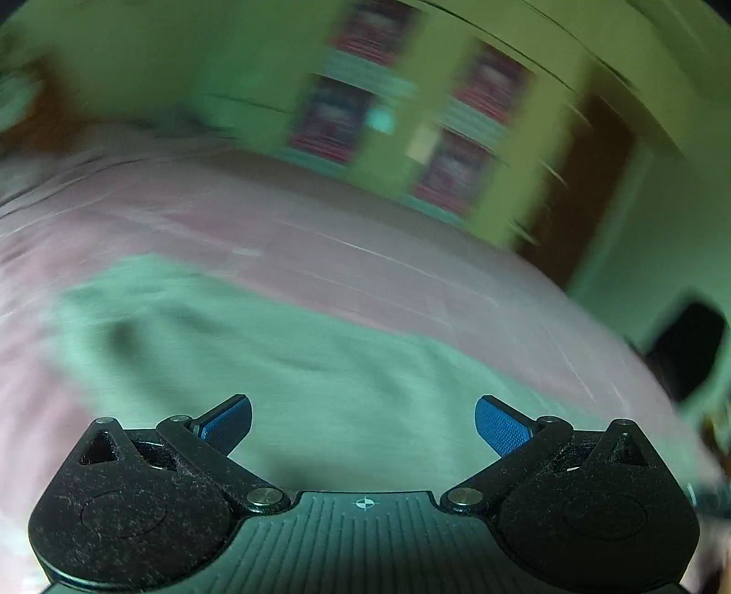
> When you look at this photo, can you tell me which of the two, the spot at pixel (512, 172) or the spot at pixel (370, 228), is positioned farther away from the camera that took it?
My answer is the spot at pixel (512, 172).
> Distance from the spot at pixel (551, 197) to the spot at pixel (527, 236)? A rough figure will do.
Somewhere around 0.5 m.
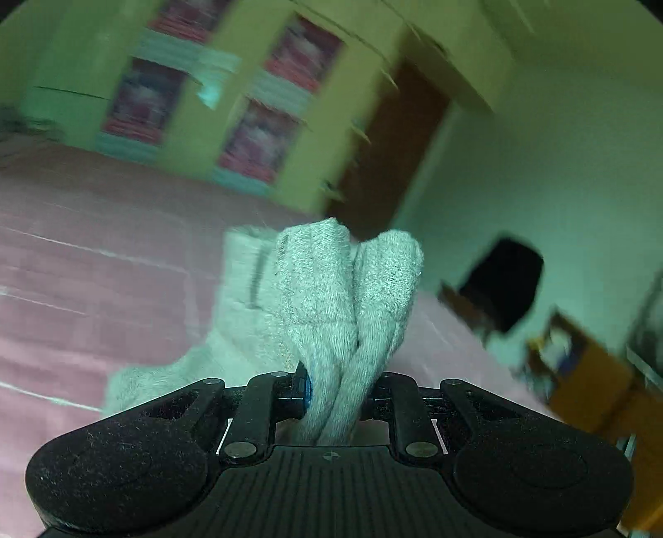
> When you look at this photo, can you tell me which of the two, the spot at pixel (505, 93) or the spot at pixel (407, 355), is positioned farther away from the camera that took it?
My answer is the spot at pixel (505, 93).
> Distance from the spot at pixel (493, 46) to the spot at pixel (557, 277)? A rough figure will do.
Somewhere around 2.2 m.
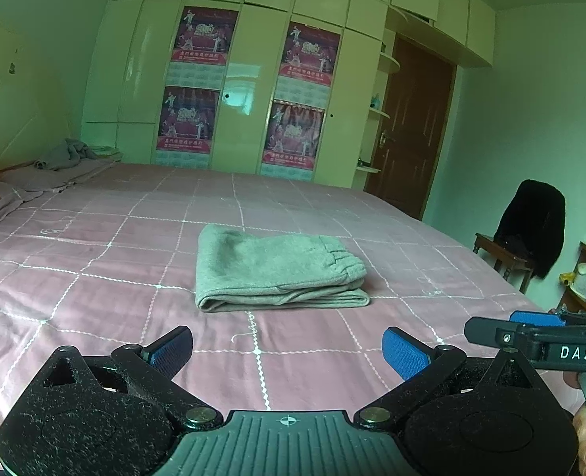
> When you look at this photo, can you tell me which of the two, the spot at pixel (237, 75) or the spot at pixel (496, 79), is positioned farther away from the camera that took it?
My answer is the spot at pixel (496, 79).
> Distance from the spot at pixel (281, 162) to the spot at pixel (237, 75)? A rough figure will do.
Somewhere around 0.8 m.
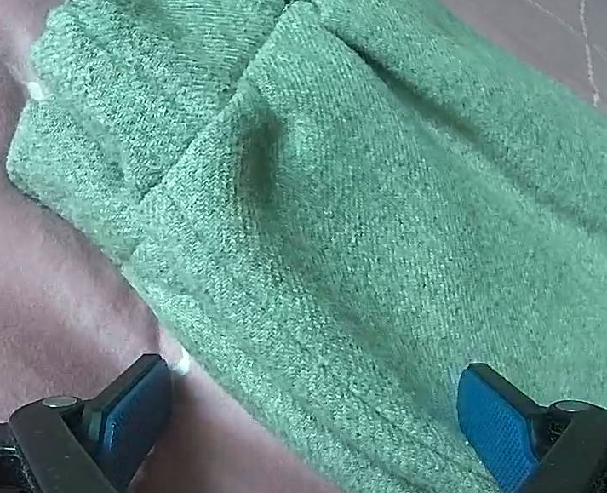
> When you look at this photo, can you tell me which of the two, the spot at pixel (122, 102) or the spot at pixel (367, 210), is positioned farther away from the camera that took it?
My answer is the spot at pixel (367, 210).
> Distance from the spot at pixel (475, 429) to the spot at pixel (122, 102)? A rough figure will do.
Somewhere around 0.1 m.
